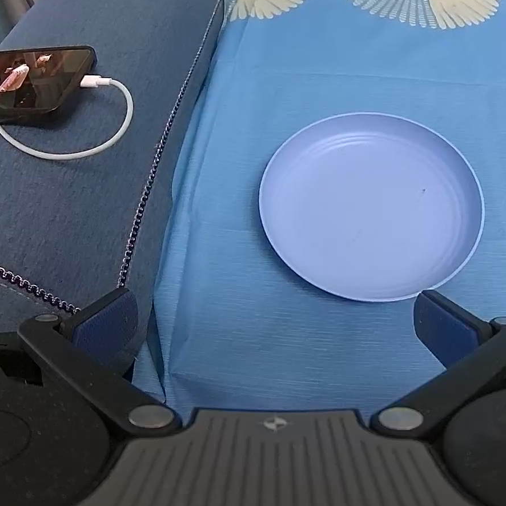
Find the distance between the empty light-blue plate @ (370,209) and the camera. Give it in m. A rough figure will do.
approximately 0.38 m
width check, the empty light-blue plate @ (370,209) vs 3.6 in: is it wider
yes
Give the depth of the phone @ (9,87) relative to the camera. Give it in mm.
approximately 274 mm
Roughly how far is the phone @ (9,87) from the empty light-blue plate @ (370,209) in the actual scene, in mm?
approximately 325 mm
